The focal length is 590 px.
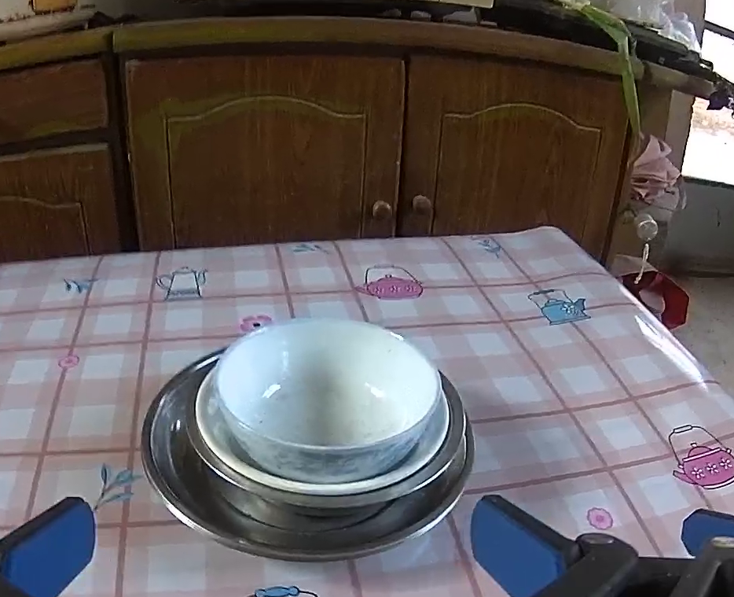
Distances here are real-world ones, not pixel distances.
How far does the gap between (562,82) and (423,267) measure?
15.52 inches

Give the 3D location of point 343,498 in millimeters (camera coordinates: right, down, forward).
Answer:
(-10, 100, 284)

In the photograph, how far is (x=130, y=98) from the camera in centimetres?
69.0

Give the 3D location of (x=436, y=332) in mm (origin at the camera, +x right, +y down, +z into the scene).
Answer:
(63, 30, 528)

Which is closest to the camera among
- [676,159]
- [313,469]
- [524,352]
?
[313,469]

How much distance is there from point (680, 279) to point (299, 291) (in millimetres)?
1620

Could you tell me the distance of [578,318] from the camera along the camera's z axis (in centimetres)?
56.1

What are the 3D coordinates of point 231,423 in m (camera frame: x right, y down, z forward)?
(-0.072, 0.067, 0.304)

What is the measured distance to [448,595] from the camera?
0.962 feet

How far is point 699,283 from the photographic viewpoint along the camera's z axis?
1741 millimetres

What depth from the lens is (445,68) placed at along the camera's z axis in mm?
754

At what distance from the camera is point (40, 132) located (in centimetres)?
68.2

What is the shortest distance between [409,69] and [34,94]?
0.498 m

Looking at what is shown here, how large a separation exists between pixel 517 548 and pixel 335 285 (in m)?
0.483

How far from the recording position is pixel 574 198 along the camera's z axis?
0.883 meters

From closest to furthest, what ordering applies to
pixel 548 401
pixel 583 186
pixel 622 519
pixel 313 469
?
pixel 313 469, pixel 622 519, pixel 548 401, pixel 583 186

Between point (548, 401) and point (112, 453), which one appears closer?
point (112, 453)

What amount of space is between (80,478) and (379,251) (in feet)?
1.362

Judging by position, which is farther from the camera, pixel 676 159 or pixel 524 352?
pixel 676 159

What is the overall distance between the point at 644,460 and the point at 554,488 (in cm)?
8.8

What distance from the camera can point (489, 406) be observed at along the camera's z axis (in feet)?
1.453

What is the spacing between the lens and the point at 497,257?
67.5cm

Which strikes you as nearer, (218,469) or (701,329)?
(218,469)
